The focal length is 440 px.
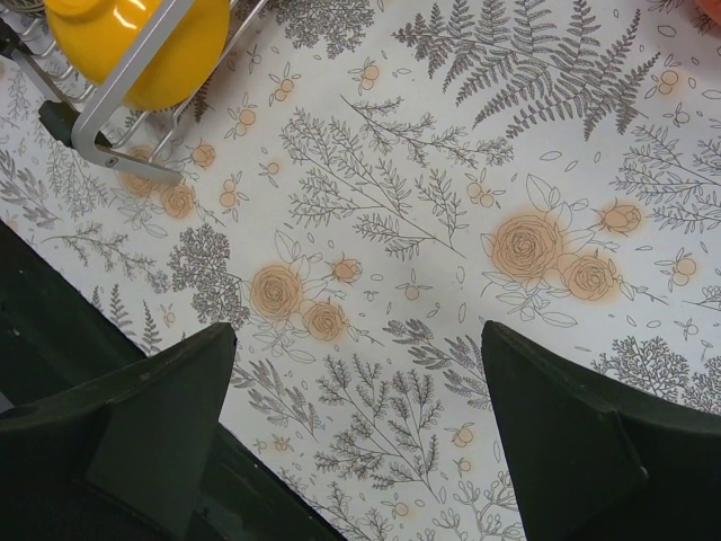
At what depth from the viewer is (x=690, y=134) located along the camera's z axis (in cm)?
25.0

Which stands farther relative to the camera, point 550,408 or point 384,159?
point 384,159

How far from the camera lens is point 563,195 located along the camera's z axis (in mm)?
268

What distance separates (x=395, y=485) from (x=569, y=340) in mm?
149

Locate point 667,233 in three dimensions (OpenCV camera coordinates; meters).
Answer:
(0.178, -0.024, 0.254)

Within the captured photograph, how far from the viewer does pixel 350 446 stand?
0.31m

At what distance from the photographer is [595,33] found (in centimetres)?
26.0

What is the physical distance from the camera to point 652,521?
65mm

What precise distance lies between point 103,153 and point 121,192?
0.10 m

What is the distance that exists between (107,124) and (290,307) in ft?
0.69

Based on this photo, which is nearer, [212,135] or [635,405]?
[635,405]

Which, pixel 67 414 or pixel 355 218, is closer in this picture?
pixel 67 414

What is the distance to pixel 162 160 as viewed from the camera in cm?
33.7

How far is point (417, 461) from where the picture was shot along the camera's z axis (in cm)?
29.5

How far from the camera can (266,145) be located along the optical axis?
0.32 meters

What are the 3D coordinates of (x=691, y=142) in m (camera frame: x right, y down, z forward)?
(0.189, -0.076, 0.250)

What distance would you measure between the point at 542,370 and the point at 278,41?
298 mm
